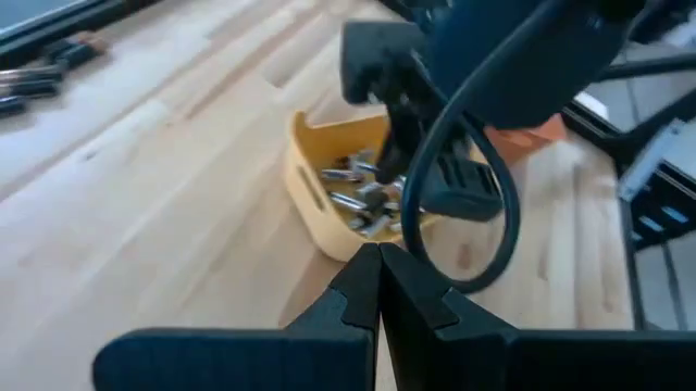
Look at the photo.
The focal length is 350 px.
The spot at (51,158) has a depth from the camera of 289 mm.
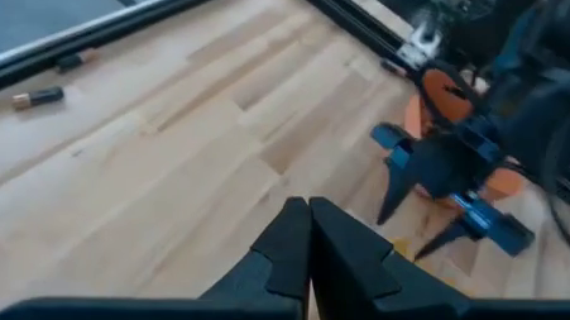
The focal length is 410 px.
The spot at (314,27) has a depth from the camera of 722 mm.
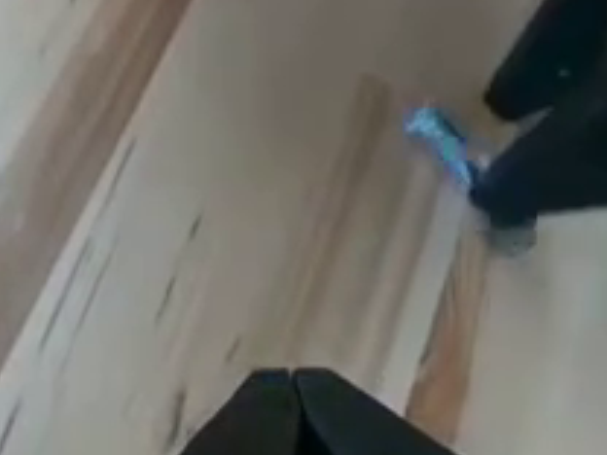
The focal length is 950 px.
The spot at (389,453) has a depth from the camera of 82 mm.
